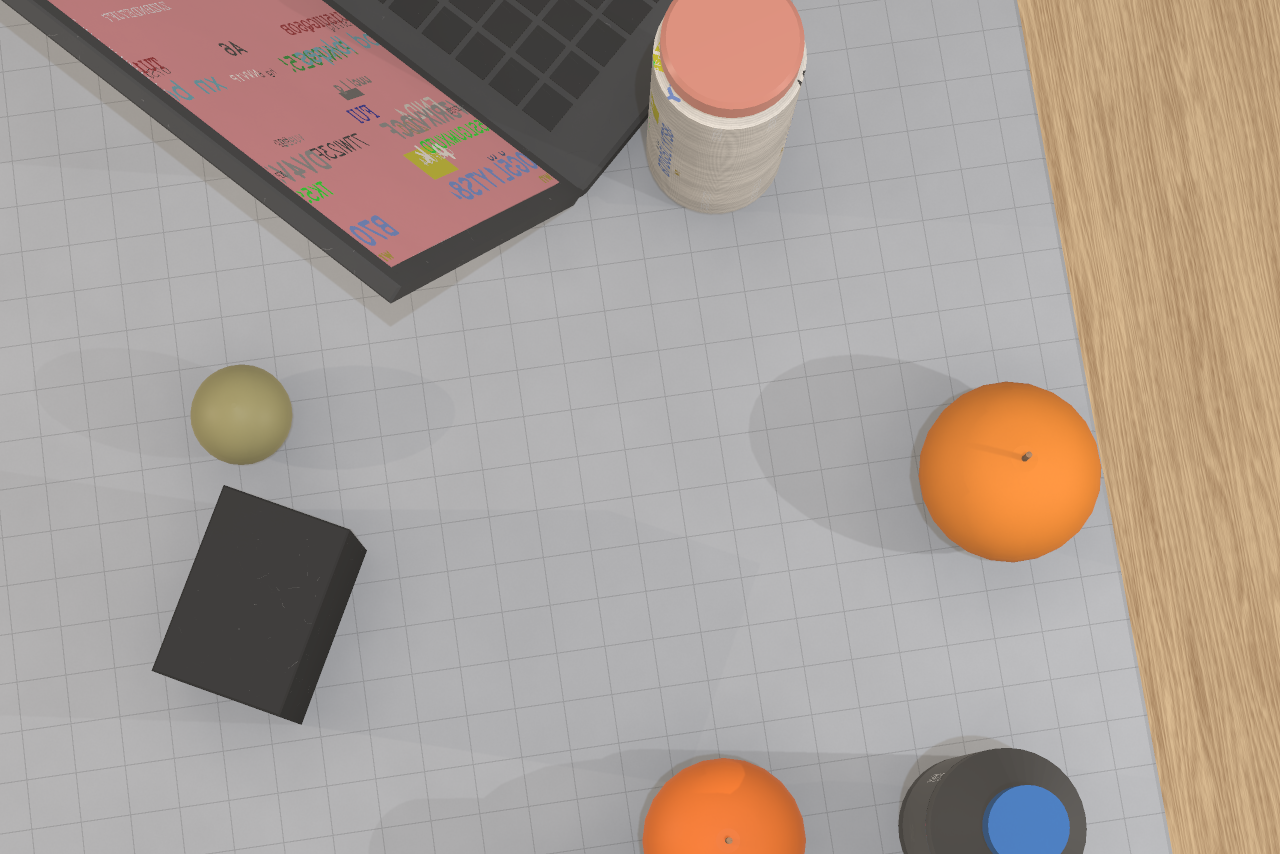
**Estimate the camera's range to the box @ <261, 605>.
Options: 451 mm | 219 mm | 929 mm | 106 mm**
929 mm

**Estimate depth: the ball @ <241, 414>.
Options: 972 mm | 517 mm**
972 mm

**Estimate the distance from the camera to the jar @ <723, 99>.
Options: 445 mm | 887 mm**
887 mm

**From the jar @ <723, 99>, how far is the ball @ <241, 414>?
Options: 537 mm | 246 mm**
246 mm

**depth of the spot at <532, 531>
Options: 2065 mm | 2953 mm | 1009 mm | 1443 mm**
1009 mm

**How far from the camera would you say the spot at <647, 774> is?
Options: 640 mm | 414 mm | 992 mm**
992 mm

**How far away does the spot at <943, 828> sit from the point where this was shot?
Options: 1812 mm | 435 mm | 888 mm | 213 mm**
888 mm

